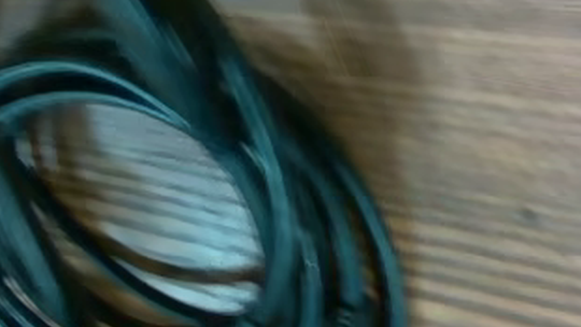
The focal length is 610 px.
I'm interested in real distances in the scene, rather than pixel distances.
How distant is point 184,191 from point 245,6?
57 mm

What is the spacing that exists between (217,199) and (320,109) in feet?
0.14

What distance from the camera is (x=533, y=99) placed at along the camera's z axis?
0.13 m

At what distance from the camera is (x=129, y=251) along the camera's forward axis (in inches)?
7.51

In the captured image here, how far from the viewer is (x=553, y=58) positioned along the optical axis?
130mm

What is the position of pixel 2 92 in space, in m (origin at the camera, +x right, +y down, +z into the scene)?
(-0.082, -0.020, 0.162)

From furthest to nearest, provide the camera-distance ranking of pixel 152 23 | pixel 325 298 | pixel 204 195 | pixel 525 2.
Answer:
pixel 204 195 → pixel 325 298 → pixel 525 2 → pixel 152 23

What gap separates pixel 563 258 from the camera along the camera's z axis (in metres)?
0.14

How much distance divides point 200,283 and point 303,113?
6.9 centimetres

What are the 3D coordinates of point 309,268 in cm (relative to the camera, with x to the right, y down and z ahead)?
(0.4, 2.4, 14.3)

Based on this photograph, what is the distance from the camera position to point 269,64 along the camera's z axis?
149 mm

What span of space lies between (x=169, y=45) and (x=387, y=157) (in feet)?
0.21

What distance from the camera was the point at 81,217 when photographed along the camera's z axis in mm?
192

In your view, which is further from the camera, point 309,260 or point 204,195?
point 204,195

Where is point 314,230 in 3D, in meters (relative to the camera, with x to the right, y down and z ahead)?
(0.005, 0.015, 0.141)

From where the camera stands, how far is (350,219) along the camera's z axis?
14.8cm

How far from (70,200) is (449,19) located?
12.7 centimetres

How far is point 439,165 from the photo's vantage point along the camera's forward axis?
0.478ft

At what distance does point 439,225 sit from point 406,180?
1.4 cm

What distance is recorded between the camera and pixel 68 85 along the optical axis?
15.3cm

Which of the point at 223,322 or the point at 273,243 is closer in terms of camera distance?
the point at 273,243

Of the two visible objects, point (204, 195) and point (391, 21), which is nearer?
point (391, 21)

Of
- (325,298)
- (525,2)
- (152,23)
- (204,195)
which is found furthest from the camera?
(204,195)
